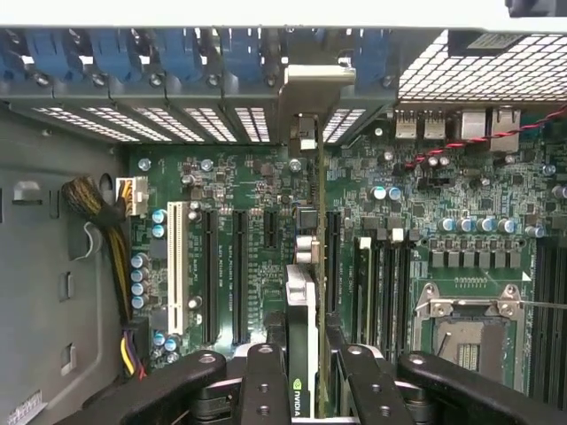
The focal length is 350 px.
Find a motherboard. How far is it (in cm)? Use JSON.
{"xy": [431, 241], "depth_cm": 23.3}
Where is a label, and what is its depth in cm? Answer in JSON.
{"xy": [487, 40], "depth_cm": 9.1}
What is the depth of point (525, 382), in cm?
23.8
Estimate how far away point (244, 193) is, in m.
0.233
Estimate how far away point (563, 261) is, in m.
0.231
